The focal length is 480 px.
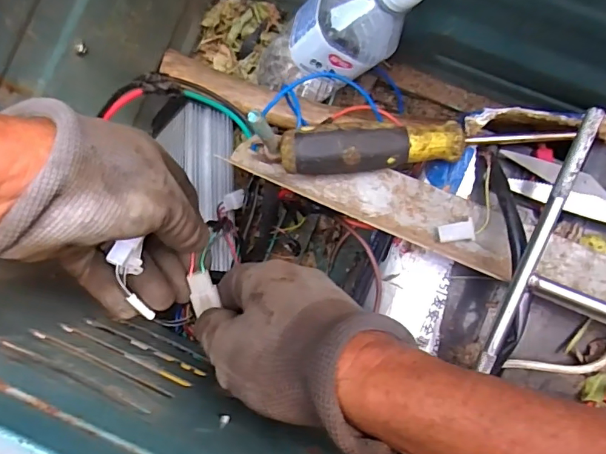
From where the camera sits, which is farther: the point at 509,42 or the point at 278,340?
the point at 509,42

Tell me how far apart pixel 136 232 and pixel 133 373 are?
0.292ft

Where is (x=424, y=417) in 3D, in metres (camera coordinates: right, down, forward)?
(0.048, 0.075, 0.183)

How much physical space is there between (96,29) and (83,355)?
209mm

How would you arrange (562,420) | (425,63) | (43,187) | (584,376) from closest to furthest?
1. (562,420)
2. (43,187)
3. (584,376)
4. (425,63)

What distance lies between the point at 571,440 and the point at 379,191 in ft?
0.532

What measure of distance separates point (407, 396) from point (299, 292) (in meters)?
0.076

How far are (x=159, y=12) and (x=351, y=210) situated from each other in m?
0.234

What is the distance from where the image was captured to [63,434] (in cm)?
16.1

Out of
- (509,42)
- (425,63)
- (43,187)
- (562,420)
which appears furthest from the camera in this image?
(425,63)

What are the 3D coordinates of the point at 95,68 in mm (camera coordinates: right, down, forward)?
(-140, -108, 335)

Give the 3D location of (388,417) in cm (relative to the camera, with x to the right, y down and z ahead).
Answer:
(3.5, 7.8, 19.2)

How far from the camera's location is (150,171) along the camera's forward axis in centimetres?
23.6

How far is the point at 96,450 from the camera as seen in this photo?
0.519 feet

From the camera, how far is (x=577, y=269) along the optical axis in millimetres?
263

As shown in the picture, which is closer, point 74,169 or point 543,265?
point 74,169

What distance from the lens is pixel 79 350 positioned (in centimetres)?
27.6

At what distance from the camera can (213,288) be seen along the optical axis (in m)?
0.304

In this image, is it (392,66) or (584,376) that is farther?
(392,66)

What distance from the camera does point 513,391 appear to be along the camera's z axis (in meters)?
0.183

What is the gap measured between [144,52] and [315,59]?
0.448ft

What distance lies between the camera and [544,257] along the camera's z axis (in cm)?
26.7

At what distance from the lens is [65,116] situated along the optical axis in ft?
0.685
